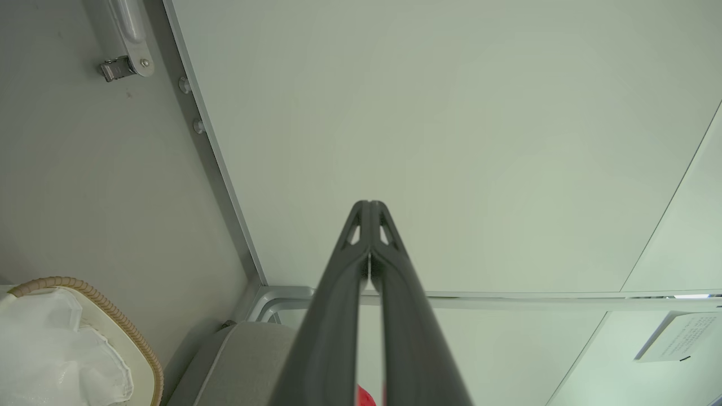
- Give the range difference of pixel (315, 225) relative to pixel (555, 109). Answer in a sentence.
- Relative to the camera, pixel (315, 225) is deeper than pixel (555, 109) by 0.235 m.
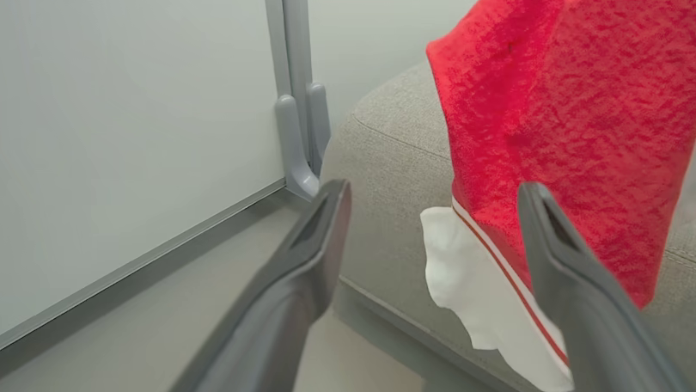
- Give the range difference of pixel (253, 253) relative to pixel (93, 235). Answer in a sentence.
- Relative to the camera, pixel (253, 253) is deeper than pixel (93, 235) by 0.160 m.
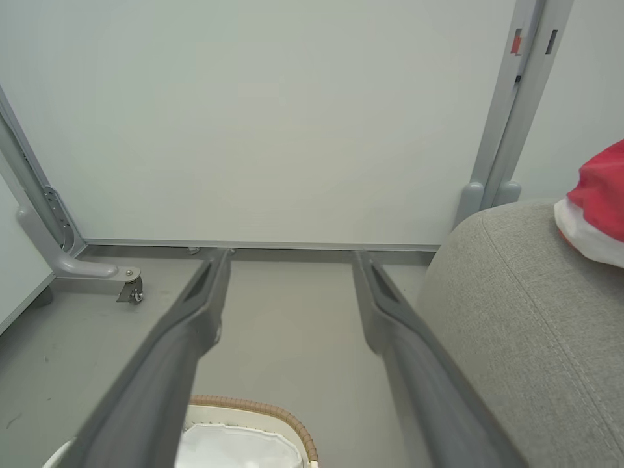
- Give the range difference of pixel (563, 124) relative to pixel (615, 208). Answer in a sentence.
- Relative to the camera, pixel (563, 124) is deeper than pixel (615, 208) by 0.309 m.
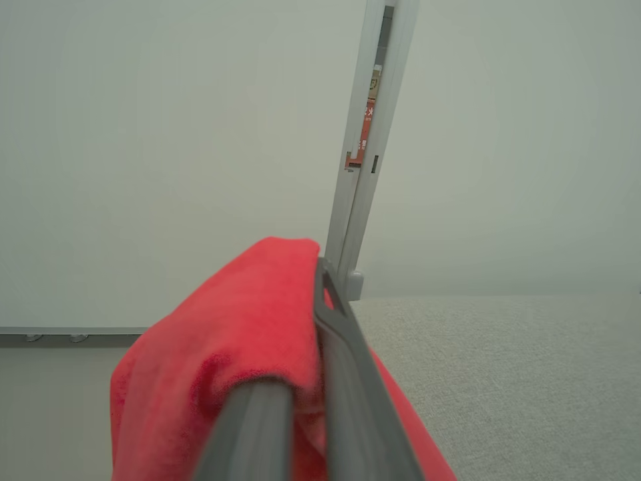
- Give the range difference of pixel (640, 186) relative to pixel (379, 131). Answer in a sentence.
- Relative to the camera, pixel (640, 186) is deeper than pixel (379, 131) by 0.162 m.
